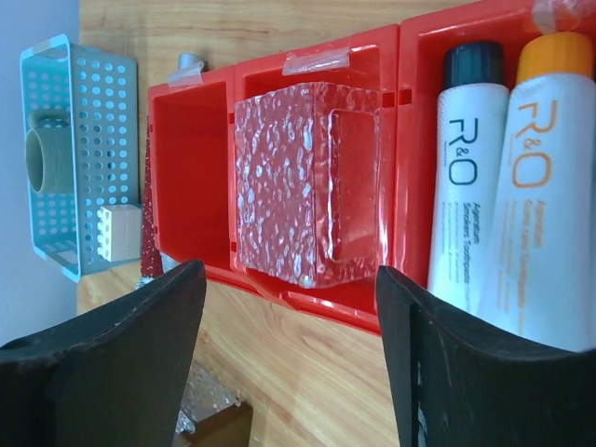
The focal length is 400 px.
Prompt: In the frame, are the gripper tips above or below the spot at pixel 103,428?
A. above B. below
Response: A. above

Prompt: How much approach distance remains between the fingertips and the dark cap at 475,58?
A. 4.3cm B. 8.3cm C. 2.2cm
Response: B. 8.3cm

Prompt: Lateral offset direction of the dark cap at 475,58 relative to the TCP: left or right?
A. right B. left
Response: A. right

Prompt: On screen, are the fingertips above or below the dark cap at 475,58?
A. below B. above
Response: A. below

